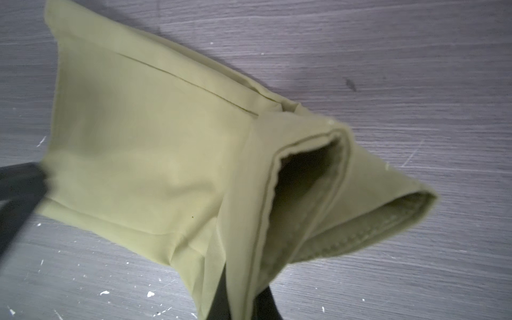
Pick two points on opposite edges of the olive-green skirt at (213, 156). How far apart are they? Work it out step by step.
Real span ~ 22.5 cm
Endpoints: (162, 263), (251, 79)
Apparent span = sqrt((251 - 162)**2 + (263 - 79)**2) = 204 px
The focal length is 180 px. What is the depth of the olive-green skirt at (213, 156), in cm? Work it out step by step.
Depth = focal length * real span / apparent span = 180 * 22.5 / 204 = 19.9 cm
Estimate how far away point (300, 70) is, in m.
0.171
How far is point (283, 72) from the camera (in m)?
0.173
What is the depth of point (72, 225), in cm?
24.4
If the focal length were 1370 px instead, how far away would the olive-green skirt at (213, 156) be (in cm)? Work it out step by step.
Depth = focal length * real span / apparent span = 1370 * 22.5 / 204 = 151.1 cm
